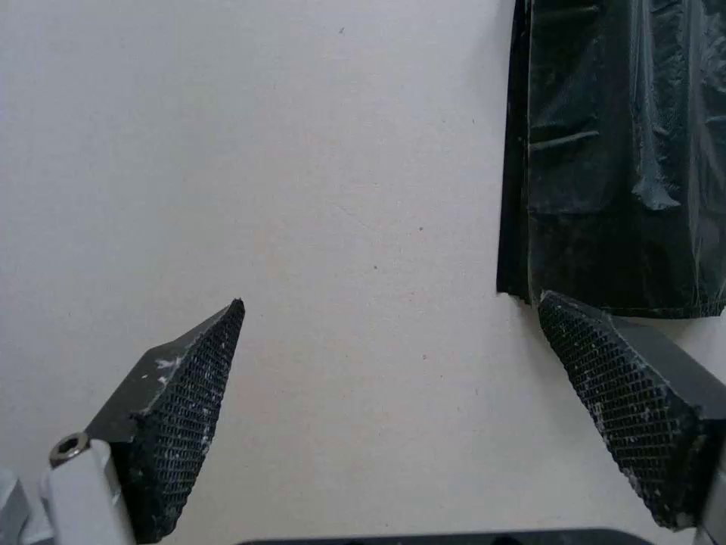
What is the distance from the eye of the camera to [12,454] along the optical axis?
1.714 ft

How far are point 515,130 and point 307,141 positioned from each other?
0.913 feet

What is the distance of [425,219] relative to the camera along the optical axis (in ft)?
1.676

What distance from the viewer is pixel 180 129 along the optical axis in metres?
0.472

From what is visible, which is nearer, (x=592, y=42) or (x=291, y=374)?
(x=592, y=42)

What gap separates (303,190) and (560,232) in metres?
0.338

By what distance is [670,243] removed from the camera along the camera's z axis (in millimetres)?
415

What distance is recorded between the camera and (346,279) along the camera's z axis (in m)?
0.522

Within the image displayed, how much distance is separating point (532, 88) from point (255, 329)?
0.428 m

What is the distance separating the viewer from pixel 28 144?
0.473 meters

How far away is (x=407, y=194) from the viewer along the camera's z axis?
1.665 feet

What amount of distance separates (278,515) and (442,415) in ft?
0.869

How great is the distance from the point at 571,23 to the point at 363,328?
15.03 inches

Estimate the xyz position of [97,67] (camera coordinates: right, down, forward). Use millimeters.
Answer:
(-340, -200, 461)

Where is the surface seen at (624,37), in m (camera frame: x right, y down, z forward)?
(0.288, -0.199, 0.403)

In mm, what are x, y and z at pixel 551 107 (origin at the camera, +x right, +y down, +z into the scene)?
(230, -156, 448)

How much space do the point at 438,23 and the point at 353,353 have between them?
1.150 ft

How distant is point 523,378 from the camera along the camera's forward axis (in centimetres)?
53.1

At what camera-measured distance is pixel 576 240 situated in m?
0.453
